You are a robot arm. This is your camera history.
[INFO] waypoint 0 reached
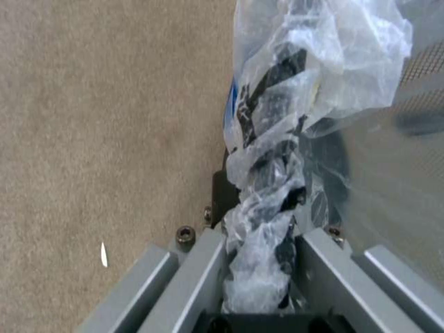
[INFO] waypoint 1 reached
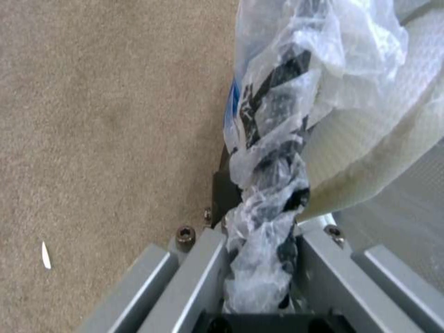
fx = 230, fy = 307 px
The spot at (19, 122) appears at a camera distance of 30 cm.
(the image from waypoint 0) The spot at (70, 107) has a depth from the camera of 34 cm.
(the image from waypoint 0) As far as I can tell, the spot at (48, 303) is 32 cm from the camera.
